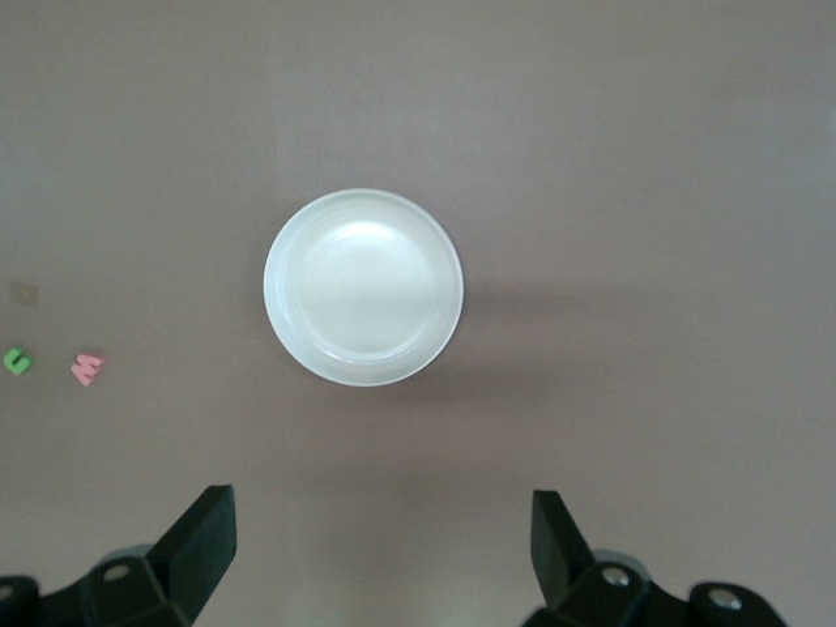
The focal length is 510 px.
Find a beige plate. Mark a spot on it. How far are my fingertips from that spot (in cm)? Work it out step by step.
Where the fingertips would meet: at (387, 499), depth: about 16.4 cm
Beige plate: at (363, 289), depth: about 52.3 cm
Forward = object depth - fingertip depth = 52.3 - 16.4 = 35.9 cm
Right of the fingertips: about -4.9 cm
Down from the fingertips: about -8.7 cm
Distance = sqrt(forward^2 + right^2 + down^2) = sqrt(35.9^2 + (-4.9)^2 + (-8.7)^2) = 37.3 cm
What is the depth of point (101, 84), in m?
0.490
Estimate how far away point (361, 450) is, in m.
0.562
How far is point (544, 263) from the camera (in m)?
0.516
